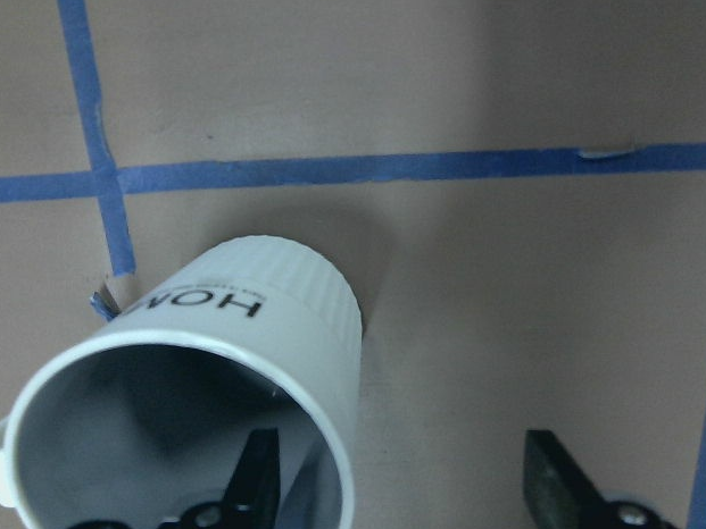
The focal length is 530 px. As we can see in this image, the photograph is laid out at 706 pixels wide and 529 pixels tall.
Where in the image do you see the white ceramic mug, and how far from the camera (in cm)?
(259, 319), 12.7 cm

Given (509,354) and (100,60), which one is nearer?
(100,60)

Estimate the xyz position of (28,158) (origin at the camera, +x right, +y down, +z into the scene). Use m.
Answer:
(-0.122, -0.040, 0.199)

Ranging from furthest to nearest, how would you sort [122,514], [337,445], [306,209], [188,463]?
[306,209] > [188,463] > [122,514] > [337,445]

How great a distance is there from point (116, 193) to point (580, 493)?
0.181 m

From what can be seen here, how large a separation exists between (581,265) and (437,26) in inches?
3.99

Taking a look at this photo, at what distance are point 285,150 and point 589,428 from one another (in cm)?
16.8

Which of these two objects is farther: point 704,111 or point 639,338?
point 639,338

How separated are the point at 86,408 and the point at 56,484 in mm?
21

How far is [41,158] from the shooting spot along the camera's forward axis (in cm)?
19.9

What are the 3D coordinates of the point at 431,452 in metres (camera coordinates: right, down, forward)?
(0.034, 0.081, 0.228)

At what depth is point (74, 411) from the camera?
5.61 inches

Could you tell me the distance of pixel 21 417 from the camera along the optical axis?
120mm

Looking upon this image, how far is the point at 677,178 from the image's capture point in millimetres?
187

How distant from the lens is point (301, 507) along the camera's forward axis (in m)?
0.155

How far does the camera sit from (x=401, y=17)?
0.580 feet

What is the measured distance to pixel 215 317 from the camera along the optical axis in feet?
0.399

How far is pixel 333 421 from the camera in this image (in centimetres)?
11.6
